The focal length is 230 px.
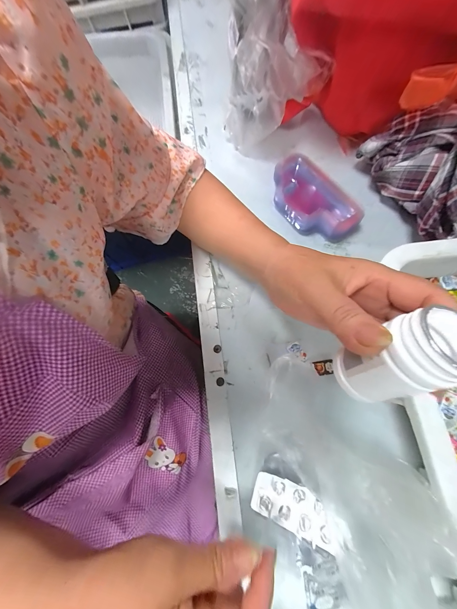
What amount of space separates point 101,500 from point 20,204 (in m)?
0.327

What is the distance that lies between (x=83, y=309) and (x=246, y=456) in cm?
22.0

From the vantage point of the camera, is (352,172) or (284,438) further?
(352,172)

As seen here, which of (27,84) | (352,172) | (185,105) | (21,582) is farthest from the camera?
(185,105)

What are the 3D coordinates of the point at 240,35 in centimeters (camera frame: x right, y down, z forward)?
(1.5, -34.4, 29.2)

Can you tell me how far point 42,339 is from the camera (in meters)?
0.161

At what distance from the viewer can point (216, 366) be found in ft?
0.918

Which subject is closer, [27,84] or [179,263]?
[27,84]

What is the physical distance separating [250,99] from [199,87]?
17.3cm

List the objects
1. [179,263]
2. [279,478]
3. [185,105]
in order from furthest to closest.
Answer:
[179,263] → [185,105] → [279,478]

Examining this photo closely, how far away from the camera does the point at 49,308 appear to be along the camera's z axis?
0.161m

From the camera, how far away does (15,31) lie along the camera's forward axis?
104 mm

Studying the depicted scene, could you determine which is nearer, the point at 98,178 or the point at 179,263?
the point at 98,178

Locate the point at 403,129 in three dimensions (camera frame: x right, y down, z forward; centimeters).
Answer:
(21.6, -21.6, 28.1)

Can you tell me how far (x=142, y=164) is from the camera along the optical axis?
20.3 cm

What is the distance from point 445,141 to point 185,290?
2.826 feet

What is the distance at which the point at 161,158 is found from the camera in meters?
0.229

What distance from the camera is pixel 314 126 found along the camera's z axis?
1.231 feet

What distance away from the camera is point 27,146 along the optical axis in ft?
0.414

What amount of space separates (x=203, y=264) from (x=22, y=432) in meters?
0.246

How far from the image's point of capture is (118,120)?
18.8 centimetres

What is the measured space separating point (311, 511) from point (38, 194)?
0.335 m

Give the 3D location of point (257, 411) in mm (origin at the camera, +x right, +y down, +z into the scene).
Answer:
(33, 122, 260)
